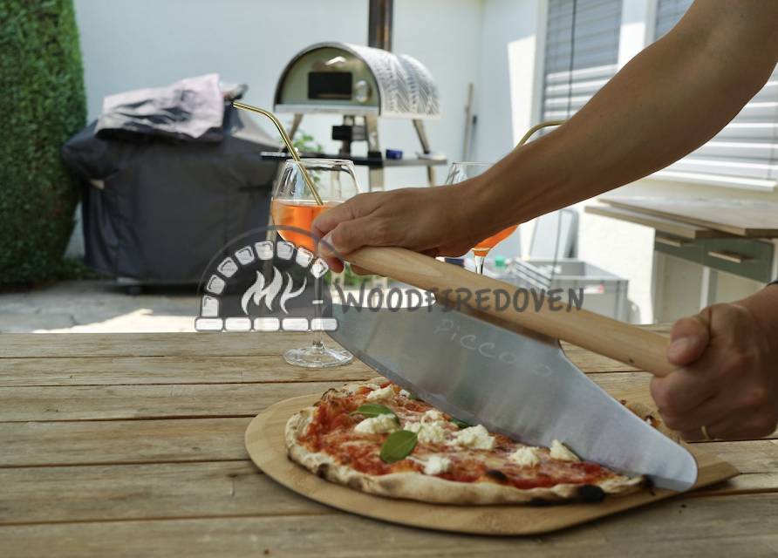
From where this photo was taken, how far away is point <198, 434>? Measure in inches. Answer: 44.0 in
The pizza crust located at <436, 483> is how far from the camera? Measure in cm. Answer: 98.7 cm
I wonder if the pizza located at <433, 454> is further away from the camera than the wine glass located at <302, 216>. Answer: Nope
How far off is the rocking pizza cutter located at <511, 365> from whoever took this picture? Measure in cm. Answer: 110.0 cm
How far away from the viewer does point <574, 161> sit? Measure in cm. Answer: 112.7 cm
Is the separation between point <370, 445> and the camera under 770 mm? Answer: Nope
